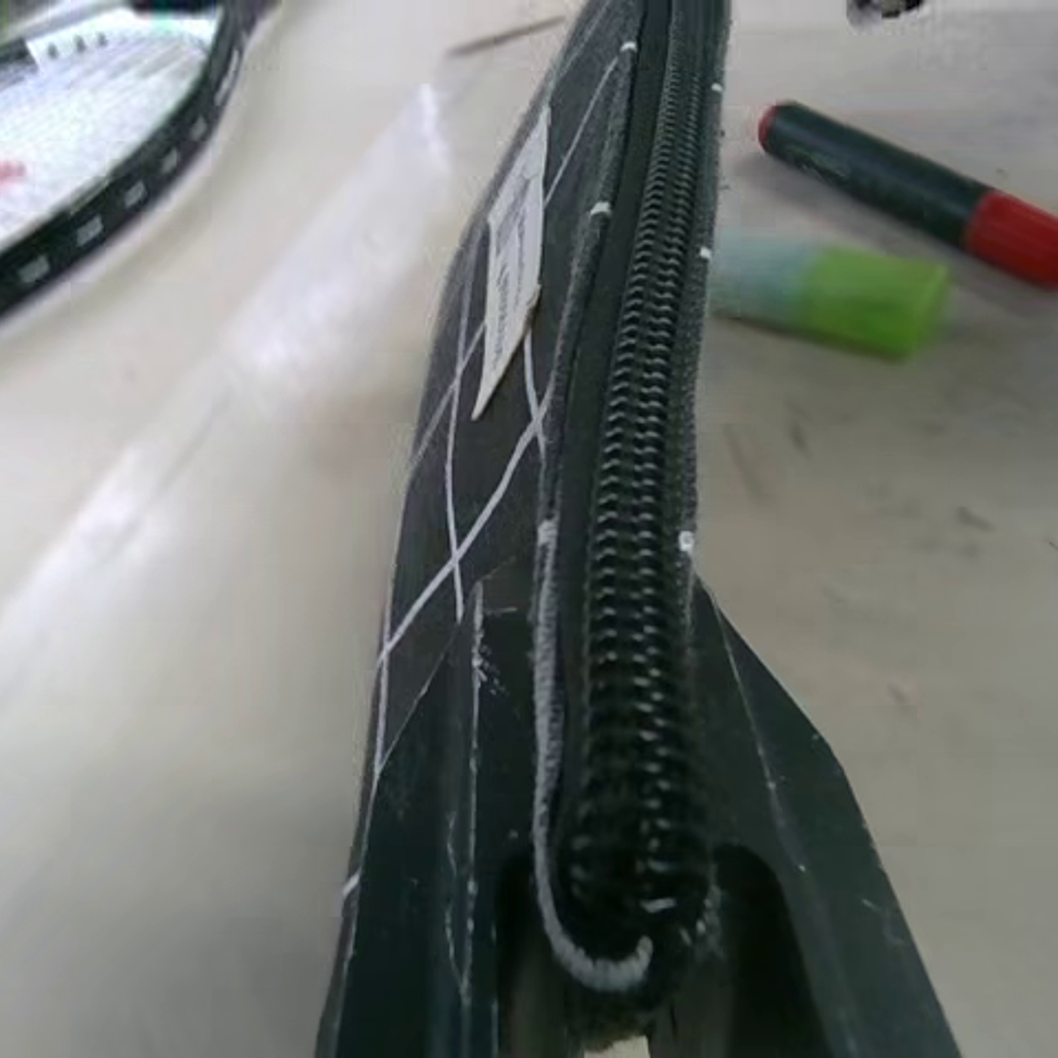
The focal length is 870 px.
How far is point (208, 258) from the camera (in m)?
0.299
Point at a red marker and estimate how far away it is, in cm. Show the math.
Pixel: (951, 208)
Endpoints: (913, 224), (939, 166)
Size in the image = √((939 − 913)² + (224 − 166)²) = 64 px
True size ≈ 1.6 cm
Depth = focal length × true size ÷ size in the image = 870 × 1.6 ÷ 64 = 21.8 cm
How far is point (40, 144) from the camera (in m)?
0.362
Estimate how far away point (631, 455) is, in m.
0.069
